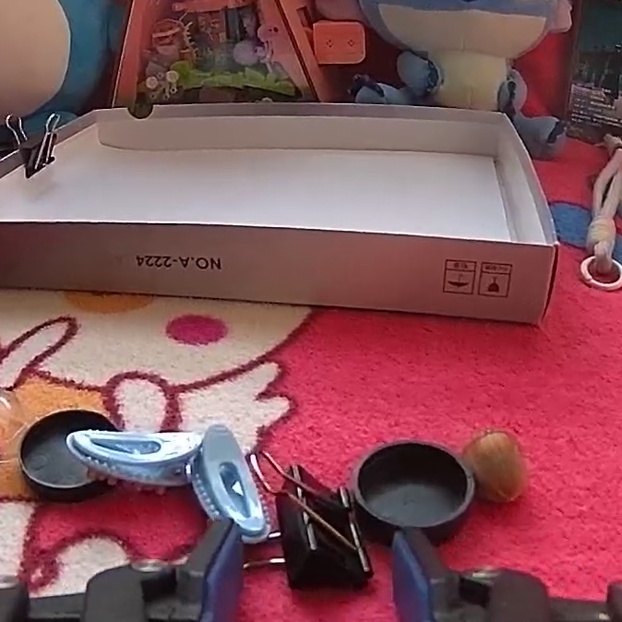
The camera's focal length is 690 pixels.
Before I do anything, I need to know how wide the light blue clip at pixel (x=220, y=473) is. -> ~0.7 in
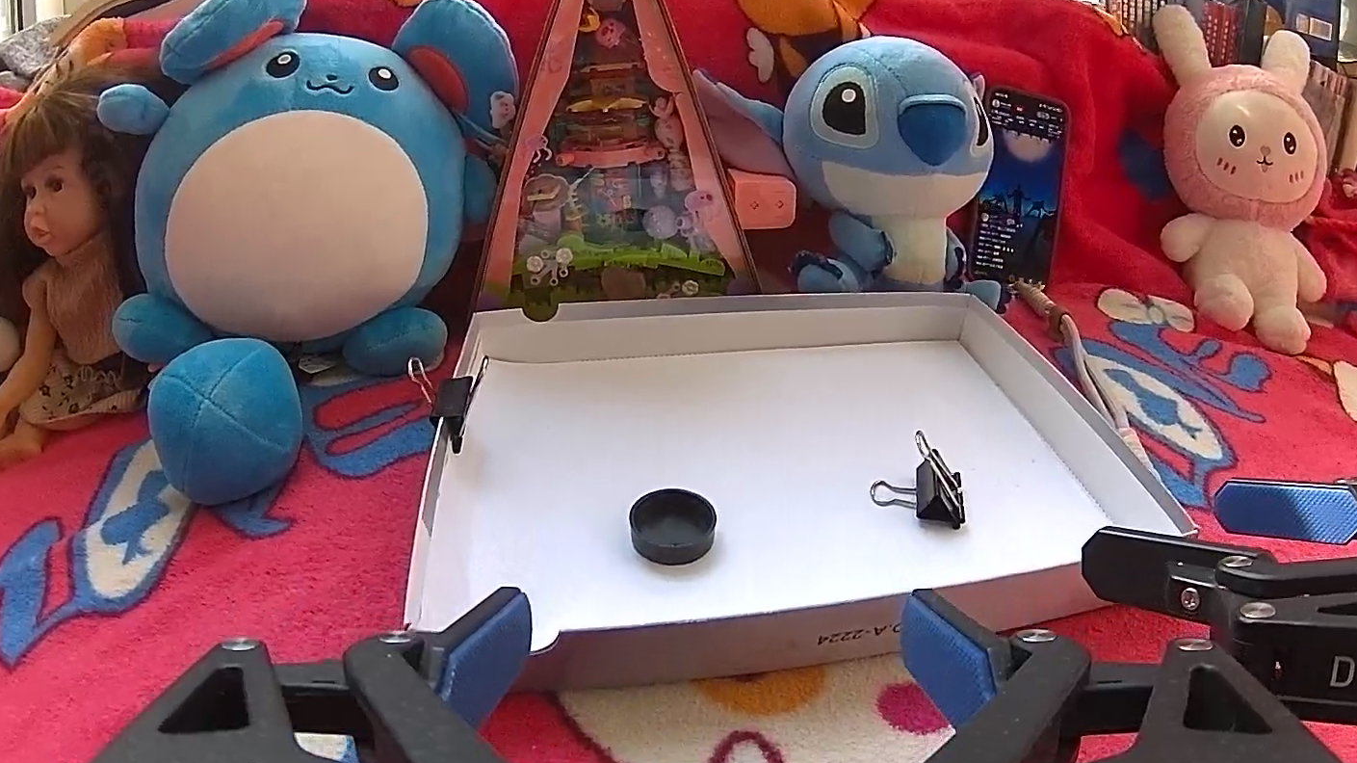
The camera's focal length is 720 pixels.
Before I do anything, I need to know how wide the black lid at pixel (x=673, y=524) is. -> ~1.3 in
